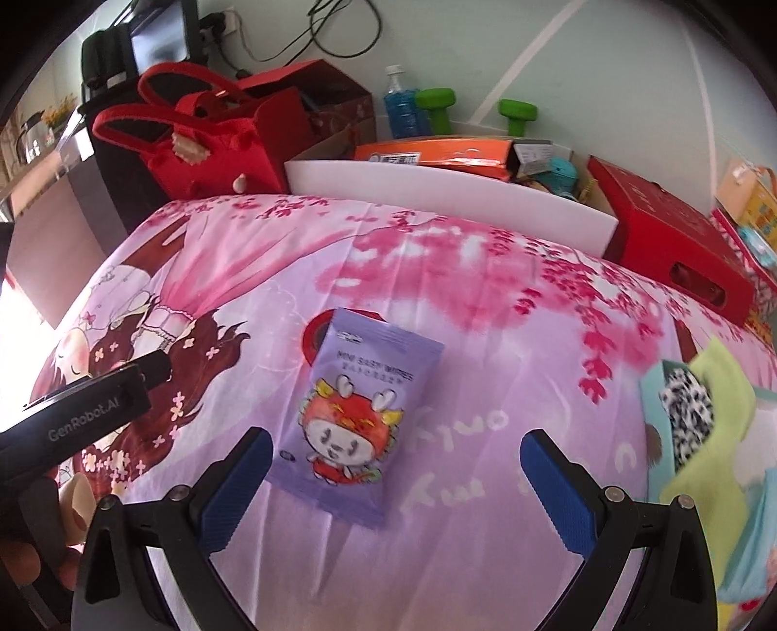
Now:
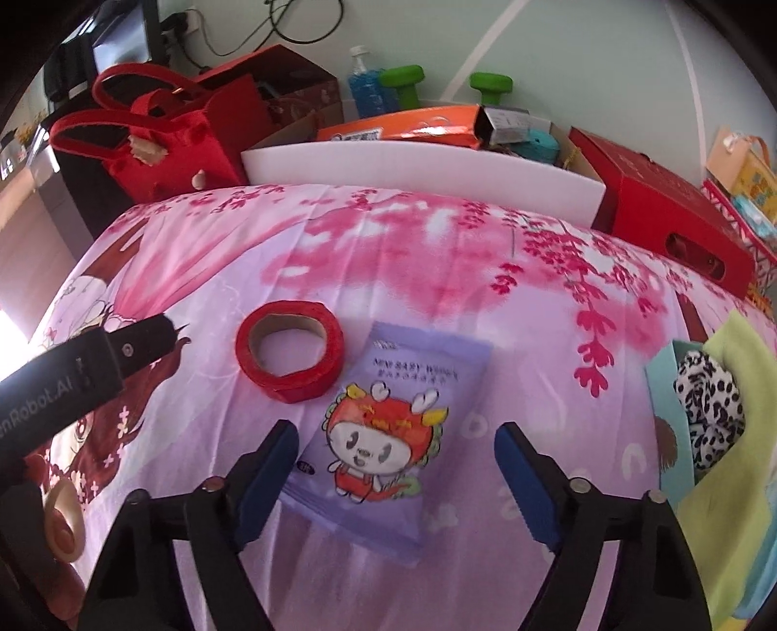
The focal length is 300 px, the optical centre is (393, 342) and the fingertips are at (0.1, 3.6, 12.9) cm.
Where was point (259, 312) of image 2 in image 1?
[322, 316]
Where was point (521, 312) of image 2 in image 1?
[538, 331]
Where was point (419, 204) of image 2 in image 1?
[454, 229]
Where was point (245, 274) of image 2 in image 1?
[301, 281]
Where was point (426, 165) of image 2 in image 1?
[459, 192]
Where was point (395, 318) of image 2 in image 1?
[435, 330]
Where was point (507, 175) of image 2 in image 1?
[530, 206]
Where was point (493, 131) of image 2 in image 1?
[521, 165]
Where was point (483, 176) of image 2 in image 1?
[509, 206]
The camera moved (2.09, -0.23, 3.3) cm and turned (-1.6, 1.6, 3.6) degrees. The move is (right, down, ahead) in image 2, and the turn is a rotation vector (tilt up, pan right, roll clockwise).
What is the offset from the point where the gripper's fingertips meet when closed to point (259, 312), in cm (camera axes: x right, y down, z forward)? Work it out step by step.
Match in image 1: (322, 316)
Lens distortion: too large to triangulate
Estimated depth ≈ 14.7 cm
Right of the camera ≈ -7.1 cm
Down from the camera ≈ -1.6 cm
Offset = (right, down, depth) − fingertips = (-7.1, -1.6, 14.7) − (0.1, 3.6, 12.9) = (-7.2, -5.2, 1.8) cm
Would closing now pinch that exact spot? no
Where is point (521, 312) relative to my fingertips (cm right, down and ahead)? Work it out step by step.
Match in image 1: (538, 331)
Lens distortion: small
With the camera's turn undone = (538, 331) rotated by (1.6, -1.6, -3.6) degrees = (527, 314)
Shift in x = 527 − 521 = 6 px, too small to triangulate
Estimated depth ≈ 16.2 cm
Right of the camera ≈ 7.4 cm
Down from the camera ≈ -1.7 cm
Offset = (right, down, depth) − fingertips = (7.4, -1.7, 16.2) − (0.1, 3.6, 12.9) = (7.3, -5.3, 3.3) cm
Would closing now pinch that exact spot? no
